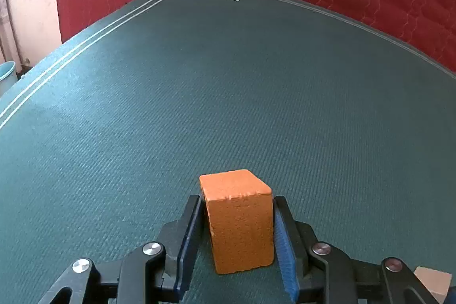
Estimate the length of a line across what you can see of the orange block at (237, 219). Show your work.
Real size ~ 2.9 cm
Edges: (209, 225), (272, 213)
Size in the image = sqrt((272 - 209)**2 + (225 - 213)**2) = 64 px
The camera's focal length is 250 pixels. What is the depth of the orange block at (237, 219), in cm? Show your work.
Distance from the camera = focal length * real size / size in the image = 250 * 2.9 / 64 = 11.3 cm
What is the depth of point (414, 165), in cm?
18.5
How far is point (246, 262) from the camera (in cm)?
11.2
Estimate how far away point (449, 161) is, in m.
0.197
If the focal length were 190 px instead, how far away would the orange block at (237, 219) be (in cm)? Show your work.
Distance from the camera = focal length * real size / size in the image = 190 * 2.9 / 64 = 8.6 cm
